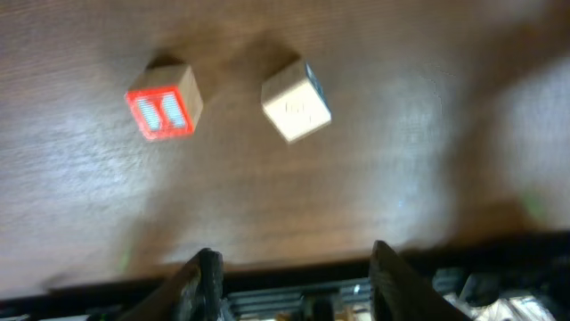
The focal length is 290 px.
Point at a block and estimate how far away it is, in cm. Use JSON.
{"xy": [294, 102], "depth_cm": 15.7}
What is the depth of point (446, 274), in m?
0.31
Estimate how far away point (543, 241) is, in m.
0.30
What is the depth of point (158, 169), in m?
0.23
